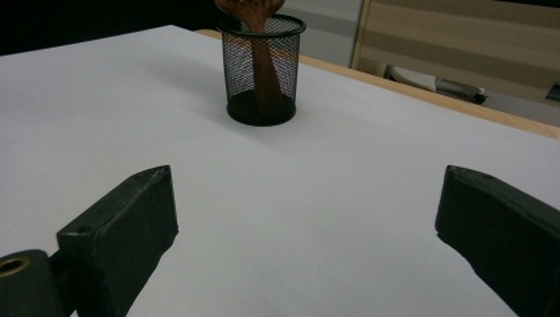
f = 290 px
Quick one: depth of the cup seen at (262, 69) in millimetres?
Answer:
282 millimetres
How long would a straight line from the cup seen at (262, 69) to point (408, 49) be in millimetres?
Answer:
1290 millimetres
Give the depth of point (354, 73) relative to the camera. In millimetres, please.
Answer:
513 millimetres
I want to know how far point (478, 227) is from the camera. In millimetres, please.
Answer:
78 millimetres
distance point (141, 159) and point (494, 213)
In millimetres, please.
Answer:
261 millimetres
i need the depth for point (168, 252)
In millimetres, please.
Answer:
187 millimetres
Need depth of point (408, 49) from the camera. In millimetres, please.
Answer:
1333 millimetres
Along the viewing direction, how far away is point (132, 252) in millimetres?
Answer:
68 millimetres
